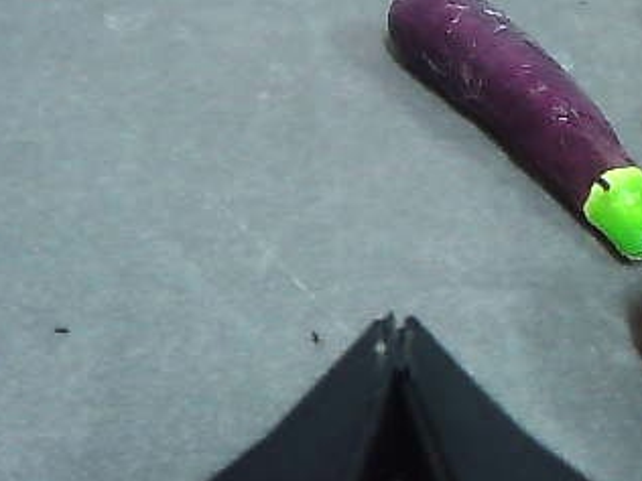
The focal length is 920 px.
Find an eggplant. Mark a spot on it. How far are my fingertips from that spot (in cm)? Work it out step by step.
Where the fingertips would meet: at (395, 348), depth ≈ 13.3 cm
Eggplant: at (517, 106), depth ≈ 35.4 cm
Ahead = object depth - fingertip depth = 35.4 - 13.3 = 22.1 cm
Right of the fingertips ≈ 4.7 cm
Down from the fingertips ≈ -4.8 cm
Straight-line distance = √(ahead² + right² + down²) = √(22.1² + 4.7² + (-4.8)²) = 23.1 cm
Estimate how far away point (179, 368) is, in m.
0.26
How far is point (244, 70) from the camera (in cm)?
40.4
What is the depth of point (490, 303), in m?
0.30
